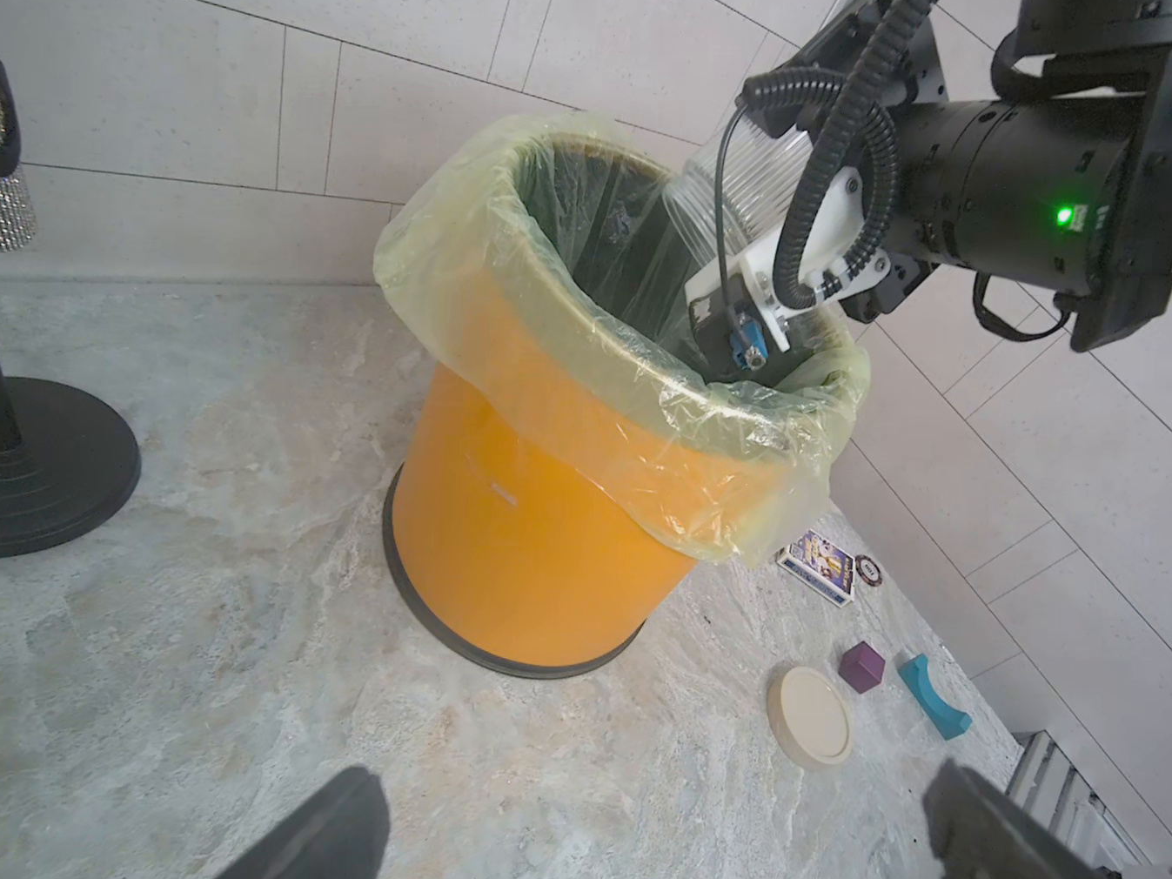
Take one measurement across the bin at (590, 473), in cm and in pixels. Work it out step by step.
Actual size ≈ 24.9 cm
Opposite edges: (375, 254), (736, 556)
Size in the image = √((736 - 375)² + (556 - 254)²) = 471 px
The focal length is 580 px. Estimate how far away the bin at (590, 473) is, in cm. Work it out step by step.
Depth = focal length × actual size / size in the image = 580 × 24.9 / 471 = 30.7 cm
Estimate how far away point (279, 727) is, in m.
0.326
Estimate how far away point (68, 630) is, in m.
0.307
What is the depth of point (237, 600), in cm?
35.3
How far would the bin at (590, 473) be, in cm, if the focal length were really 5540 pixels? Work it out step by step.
Depth = focal length × actual size / size in the image = 5540 × 24.9 / 471 = 292.9 cm
